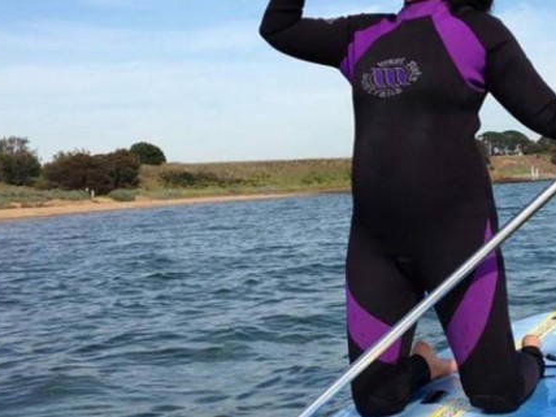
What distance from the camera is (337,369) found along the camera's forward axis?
22.5 ft

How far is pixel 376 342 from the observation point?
10.4ft

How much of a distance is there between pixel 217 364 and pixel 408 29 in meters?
4.84

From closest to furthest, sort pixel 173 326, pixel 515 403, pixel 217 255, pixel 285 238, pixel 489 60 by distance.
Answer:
pixel 489 60, pixel 515 403, pixel 173 326, pixel 217 255, pixel 285 238

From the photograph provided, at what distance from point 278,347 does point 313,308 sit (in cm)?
209

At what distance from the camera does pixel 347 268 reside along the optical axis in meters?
3.41

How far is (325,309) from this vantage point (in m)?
9.79

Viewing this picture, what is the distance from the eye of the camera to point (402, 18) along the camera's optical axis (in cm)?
321

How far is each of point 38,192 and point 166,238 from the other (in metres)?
30.1

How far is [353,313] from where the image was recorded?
338 centimetres

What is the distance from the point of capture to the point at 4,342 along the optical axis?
30.3 ft

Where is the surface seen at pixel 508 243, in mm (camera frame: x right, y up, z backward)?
(4441, -677, -17115)

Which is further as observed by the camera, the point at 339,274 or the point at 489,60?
the point at 339,274

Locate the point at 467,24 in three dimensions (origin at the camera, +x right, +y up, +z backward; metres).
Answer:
(0.65, 0.63, -3.06)

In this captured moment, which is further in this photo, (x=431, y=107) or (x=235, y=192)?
(x=235, y=192)

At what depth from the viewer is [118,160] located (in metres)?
64.0

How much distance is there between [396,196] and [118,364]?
5.20 meters

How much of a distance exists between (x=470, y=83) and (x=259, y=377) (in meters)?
4.28

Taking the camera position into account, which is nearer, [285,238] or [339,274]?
[339,274]

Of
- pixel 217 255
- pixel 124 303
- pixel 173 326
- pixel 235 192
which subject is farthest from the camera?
pixel 235 192

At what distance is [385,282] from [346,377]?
418 millimetres

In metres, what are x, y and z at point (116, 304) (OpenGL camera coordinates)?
(-2.09, -1.25, -11.88)

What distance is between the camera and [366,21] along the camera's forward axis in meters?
3.30
